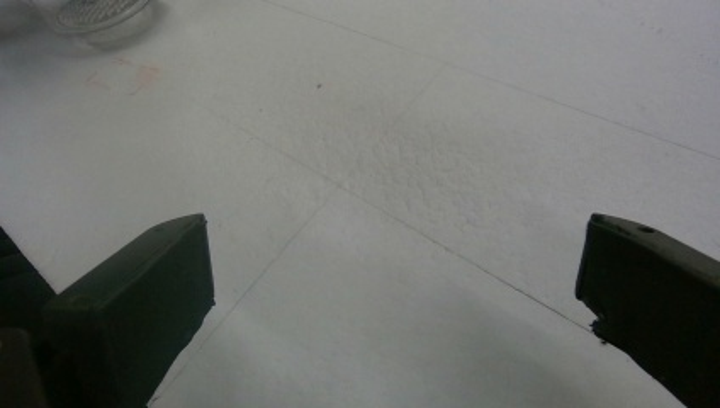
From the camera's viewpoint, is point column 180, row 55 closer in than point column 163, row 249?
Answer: nope
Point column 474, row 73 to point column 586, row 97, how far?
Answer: 2.1 inches or so.
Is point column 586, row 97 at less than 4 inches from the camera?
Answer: nope
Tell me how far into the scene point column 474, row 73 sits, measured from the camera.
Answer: Close to 7.6 inches.
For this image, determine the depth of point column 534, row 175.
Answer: Looks like 6.2 inches.
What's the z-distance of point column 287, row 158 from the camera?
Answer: Maybe 7.1 inches.
